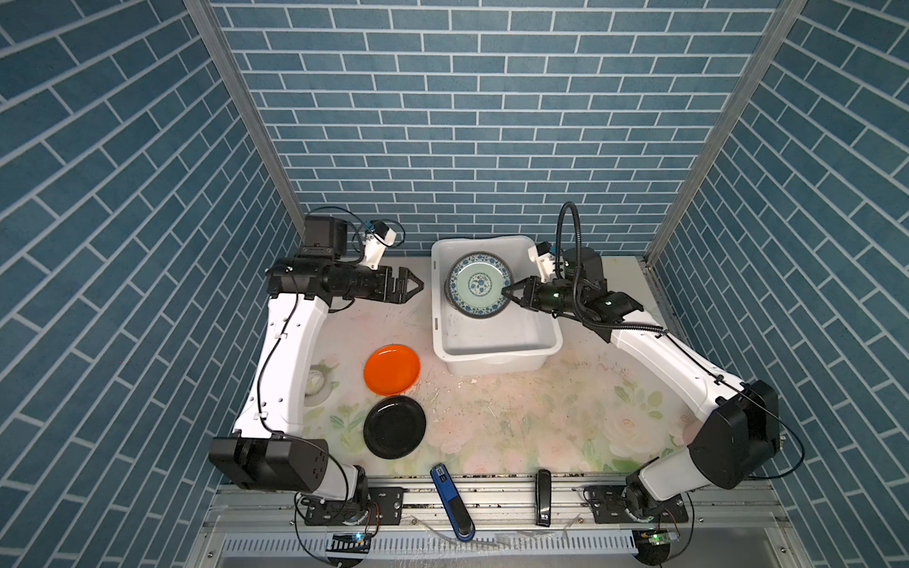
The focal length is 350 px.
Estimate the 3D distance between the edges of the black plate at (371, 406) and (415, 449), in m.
0.154
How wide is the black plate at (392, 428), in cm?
14.8
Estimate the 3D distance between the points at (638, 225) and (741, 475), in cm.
88.3
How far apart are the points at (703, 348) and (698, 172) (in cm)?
50.7
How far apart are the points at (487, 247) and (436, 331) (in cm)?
35.1
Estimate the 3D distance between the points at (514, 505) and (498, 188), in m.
0.834
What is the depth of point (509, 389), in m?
0.931
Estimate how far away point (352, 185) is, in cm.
105.4
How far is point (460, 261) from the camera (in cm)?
78.0
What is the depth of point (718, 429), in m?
0.428
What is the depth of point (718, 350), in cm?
94.3
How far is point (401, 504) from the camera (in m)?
0.747
